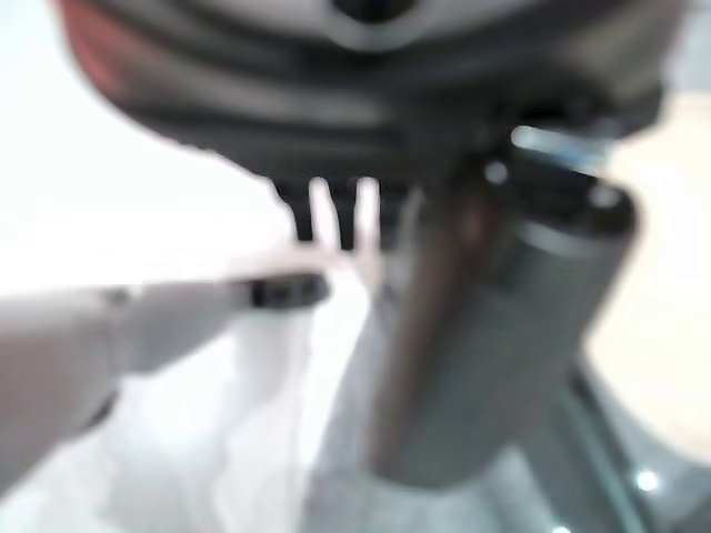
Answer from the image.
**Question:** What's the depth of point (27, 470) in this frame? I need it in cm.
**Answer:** 11.6 cm

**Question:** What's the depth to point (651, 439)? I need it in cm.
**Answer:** 14.6 cm

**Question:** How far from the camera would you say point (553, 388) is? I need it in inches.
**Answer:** 2.4 in

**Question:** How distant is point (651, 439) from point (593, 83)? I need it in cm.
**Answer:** 16.6 cm

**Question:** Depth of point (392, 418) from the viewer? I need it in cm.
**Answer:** 8.0 cm

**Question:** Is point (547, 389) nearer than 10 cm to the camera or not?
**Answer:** Yes

